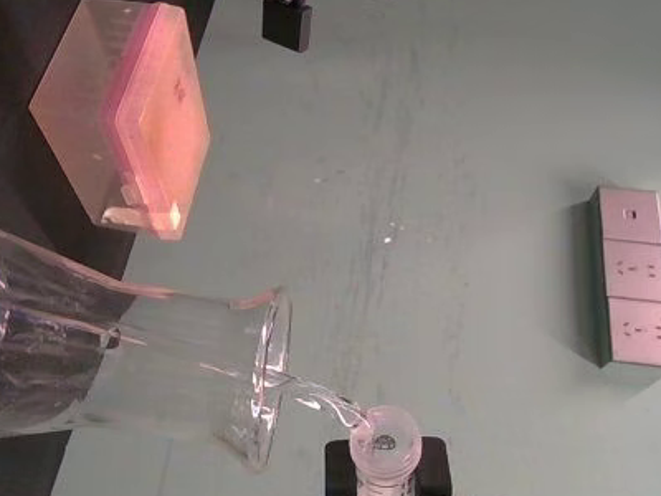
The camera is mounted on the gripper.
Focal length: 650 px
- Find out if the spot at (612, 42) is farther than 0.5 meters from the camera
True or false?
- true
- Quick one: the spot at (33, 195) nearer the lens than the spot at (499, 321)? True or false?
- true
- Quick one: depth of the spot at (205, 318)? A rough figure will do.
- About 0.15 meters from the camera.
